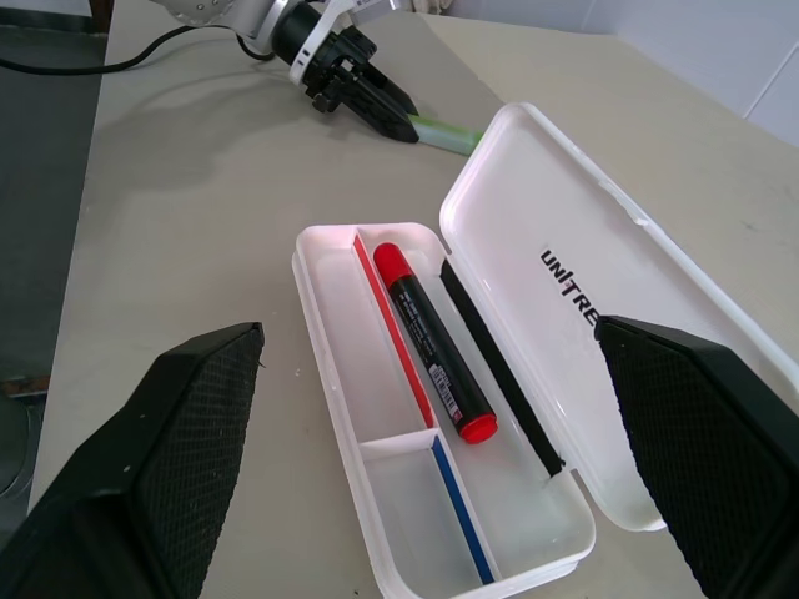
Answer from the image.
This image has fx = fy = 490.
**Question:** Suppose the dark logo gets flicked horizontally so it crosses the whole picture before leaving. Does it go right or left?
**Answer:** Left.

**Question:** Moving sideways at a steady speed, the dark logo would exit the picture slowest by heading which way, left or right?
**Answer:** Left.

